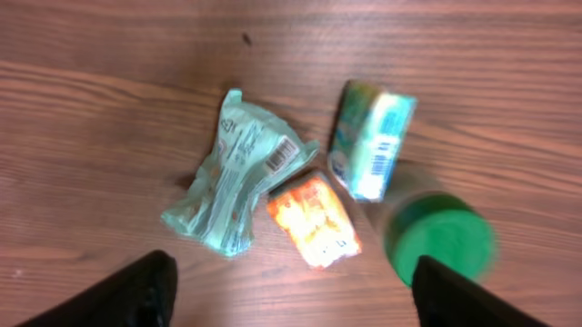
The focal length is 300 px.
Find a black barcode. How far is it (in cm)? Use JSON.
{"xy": [285, 153], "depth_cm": 21.7}
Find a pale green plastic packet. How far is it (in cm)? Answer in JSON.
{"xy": [259, 153], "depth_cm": 21.5}
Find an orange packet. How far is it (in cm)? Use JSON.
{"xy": [306, 209], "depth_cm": 23.5}
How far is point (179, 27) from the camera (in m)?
0.207
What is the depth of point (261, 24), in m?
0.209
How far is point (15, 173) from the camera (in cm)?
24.0
